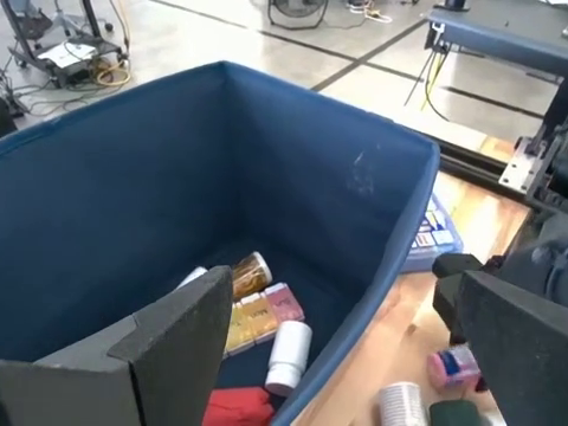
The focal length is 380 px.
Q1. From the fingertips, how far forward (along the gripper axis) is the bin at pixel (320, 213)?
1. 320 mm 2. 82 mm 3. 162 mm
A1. 1

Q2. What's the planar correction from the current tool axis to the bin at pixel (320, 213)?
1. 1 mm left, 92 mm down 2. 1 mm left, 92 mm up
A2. 1

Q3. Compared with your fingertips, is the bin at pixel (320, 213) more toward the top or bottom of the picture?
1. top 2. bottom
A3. 1

